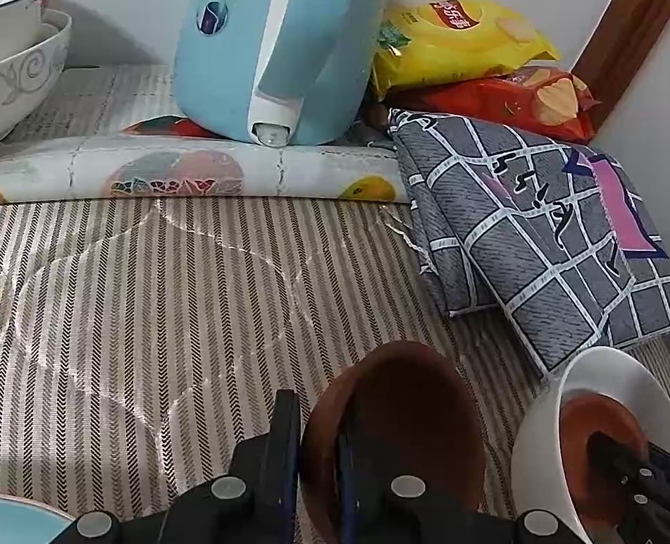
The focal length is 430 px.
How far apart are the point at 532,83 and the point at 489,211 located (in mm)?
173

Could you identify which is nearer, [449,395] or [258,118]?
[449,395]

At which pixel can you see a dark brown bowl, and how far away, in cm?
(413,423), 12.9 cm

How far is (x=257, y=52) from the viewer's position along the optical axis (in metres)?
0.228

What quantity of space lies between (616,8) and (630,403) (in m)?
0.499

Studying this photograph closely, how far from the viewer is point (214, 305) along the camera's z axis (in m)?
0.211

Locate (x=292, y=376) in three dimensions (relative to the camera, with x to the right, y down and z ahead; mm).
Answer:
(-20, 50, 200)

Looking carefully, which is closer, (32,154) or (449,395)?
(449,395)

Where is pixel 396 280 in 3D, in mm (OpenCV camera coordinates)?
(37, 5, 260)

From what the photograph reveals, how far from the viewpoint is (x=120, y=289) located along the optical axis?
0.199 meters

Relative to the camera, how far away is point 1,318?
0.166m

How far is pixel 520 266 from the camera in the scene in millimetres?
216

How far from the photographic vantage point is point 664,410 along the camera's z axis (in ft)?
0.621

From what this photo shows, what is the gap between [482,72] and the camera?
0.328 metres

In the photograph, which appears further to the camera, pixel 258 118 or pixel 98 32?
pixel 98 32

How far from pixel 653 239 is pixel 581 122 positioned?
13.9 centimetres

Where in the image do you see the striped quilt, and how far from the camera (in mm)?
(37, 311), 176 mm

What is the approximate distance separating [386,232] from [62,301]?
7.84 inches

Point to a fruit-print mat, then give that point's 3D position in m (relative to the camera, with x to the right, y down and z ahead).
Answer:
(75, 169), at (-0.145, -0.060, 0.207)

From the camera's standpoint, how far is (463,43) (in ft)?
1.047
